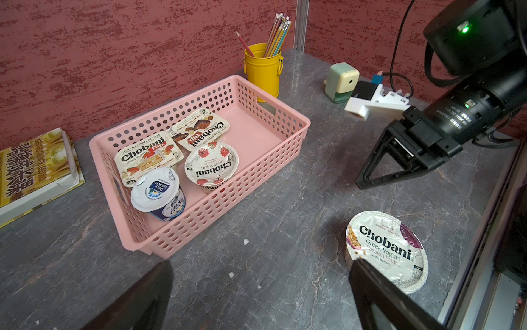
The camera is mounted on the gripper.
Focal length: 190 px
[request] Verify: TCP axis passes within 2 inches of the pink basket located at 217,214. (Y/N)
[reply] N
[request] how far do I still have to push forward to be even with the pink basket located at 217,214
Give it in inches.
[reply] 7.0 inches
